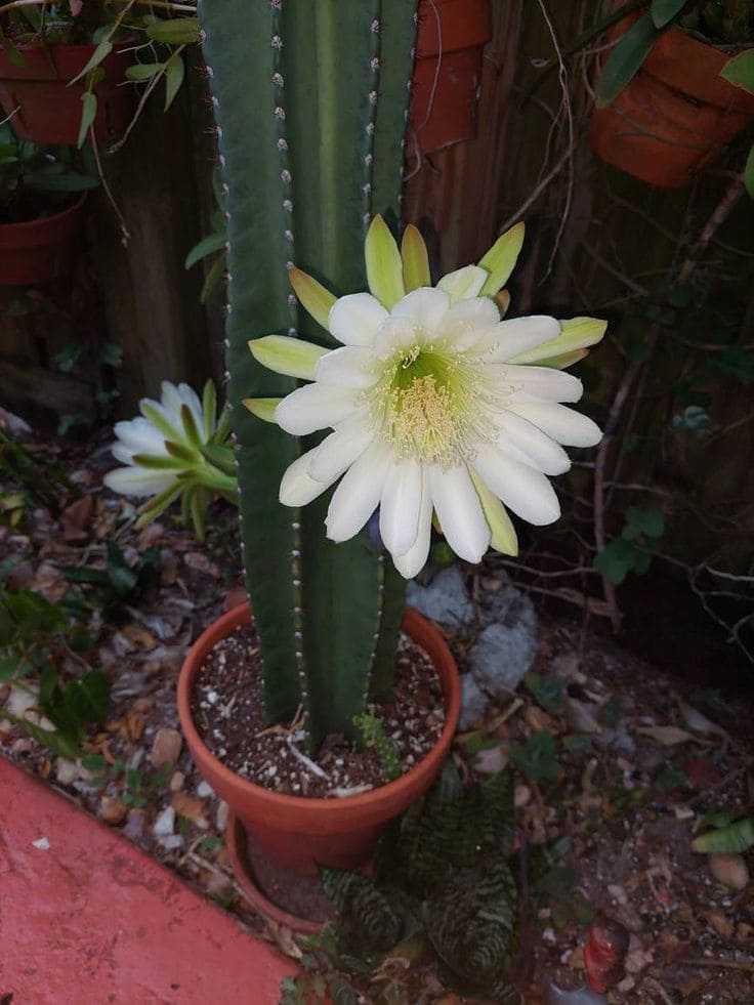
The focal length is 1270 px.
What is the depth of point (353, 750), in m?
0.827
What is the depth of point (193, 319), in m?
1.105
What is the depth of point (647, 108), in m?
0.784
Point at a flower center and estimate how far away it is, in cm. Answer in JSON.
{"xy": [432, 406], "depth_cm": 61.3}
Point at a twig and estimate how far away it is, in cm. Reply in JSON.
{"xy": [108, 190], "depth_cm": 81.0}
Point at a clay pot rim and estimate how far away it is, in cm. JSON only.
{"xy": [304, 800], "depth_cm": 77.2}
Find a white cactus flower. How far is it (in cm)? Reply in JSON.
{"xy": [430, 402], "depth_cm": 61.3}
